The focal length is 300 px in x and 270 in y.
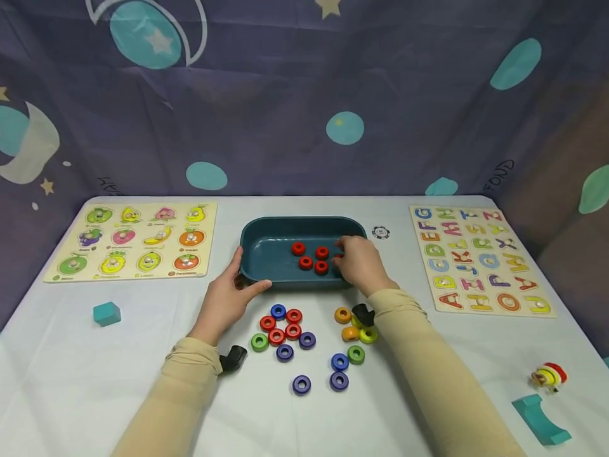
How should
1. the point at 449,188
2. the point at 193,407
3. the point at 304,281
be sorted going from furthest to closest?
the point at 449,188 → the point at 304,281 → the point at 193,407

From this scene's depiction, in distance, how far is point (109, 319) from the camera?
502mm

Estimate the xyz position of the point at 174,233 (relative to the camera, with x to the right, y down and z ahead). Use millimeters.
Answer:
(-284, 13, 646)

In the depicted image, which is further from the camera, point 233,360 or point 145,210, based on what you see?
point 145,210

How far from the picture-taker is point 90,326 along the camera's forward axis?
0.506m

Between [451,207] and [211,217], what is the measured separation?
57.4 cm

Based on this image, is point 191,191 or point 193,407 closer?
point 193,407

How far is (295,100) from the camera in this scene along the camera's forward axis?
0.533m

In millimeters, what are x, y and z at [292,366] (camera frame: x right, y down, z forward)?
(-19, 247, 479)

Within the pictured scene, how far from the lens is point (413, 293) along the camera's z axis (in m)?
0.567

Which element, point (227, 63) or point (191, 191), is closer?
point (227, 63)

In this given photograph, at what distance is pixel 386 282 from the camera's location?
0.445m

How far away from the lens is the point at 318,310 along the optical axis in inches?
21.27

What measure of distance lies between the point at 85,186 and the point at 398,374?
772 millimetres

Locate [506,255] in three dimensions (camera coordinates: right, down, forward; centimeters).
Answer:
(43.0, 6.4, 63.3)

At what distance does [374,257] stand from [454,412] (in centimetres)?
23.8

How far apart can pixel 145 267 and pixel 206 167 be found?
0.262 m

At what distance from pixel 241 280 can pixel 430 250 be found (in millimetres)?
398

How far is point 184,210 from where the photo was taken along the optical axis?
69.8cm

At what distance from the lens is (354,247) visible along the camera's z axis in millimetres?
492

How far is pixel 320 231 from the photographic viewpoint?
664 mm

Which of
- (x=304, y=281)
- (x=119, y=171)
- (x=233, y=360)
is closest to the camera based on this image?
(x=233, y=360)

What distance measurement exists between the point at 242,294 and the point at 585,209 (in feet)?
2.055
